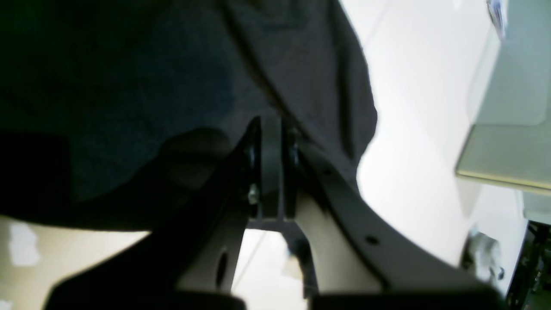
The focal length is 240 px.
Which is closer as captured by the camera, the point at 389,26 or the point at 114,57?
the point at 114,57

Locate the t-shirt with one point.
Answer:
(172, 64)

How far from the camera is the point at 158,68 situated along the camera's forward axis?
0.148m

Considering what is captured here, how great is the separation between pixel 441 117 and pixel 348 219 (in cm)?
37.8

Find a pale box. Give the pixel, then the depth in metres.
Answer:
(503, 106), 0.415 metres

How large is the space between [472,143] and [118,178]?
518mm

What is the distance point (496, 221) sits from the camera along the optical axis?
0.657 meters

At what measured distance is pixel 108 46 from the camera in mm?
134

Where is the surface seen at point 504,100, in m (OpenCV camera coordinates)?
(0.413, -0.099, 0.422)

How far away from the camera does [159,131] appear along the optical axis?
0.502 feet

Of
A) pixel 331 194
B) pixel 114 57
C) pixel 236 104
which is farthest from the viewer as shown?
pixel 236 104

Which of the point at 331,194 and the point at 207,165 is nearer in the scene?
the point at 331,194

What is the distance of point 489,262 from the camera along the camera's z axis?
1.545 feet

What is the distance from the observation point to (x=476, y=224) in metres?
0.533

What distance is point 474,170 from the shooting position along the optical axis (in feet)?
1.263

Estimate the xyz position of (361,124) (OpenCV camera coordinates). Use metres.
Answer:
(0.088, -0.032, 0.244)

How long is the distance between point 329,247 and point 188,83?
0.139 m

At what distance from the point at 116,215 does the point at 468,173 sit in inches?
19.20

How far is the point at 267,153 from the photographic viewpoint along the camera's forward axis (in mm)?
93
